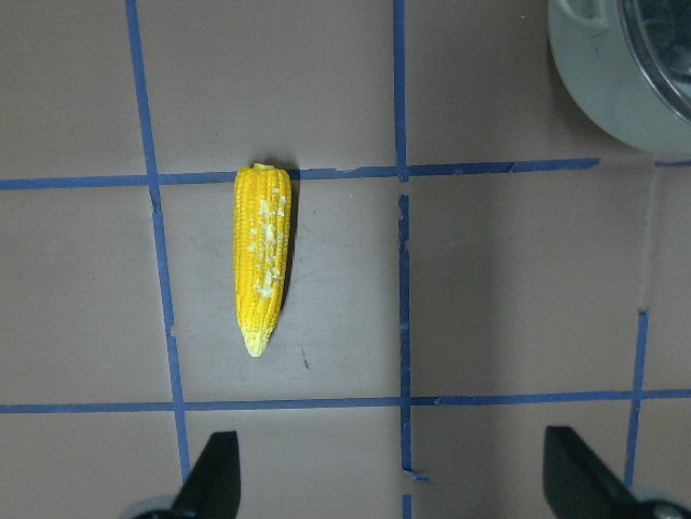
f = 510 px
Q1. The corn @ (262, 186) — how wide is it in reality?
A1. 4.5 cm

